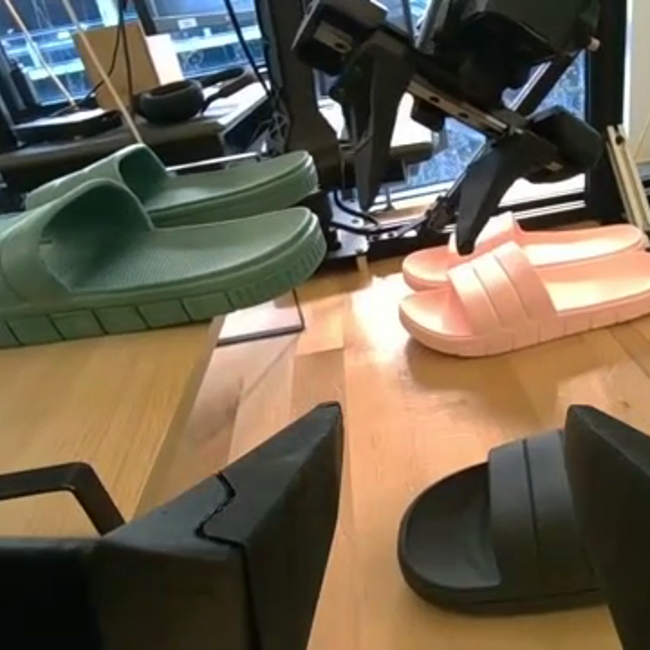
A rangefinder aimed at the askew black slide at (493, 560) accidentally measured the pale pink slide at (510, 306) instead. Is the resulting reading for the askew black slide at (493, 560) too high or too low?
Too high.

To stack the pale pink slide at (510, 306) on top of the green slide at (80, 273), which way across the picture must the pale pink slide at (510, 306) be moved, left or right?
Left.

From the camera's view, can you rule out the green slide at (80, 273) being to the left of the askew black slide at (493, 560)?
No.

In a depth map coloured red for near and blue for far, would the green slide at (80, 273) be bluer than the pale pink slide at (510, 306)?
No.

